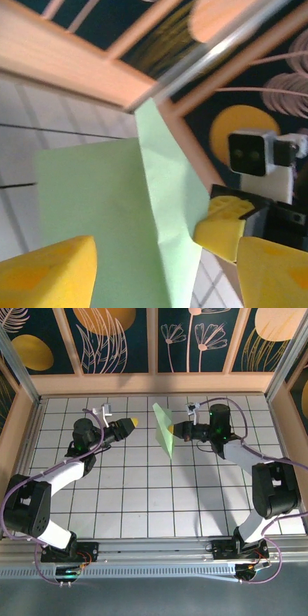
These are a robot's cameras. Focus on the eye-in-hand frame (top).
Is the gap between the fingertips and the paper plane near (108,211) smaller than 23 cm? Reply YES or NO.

YES

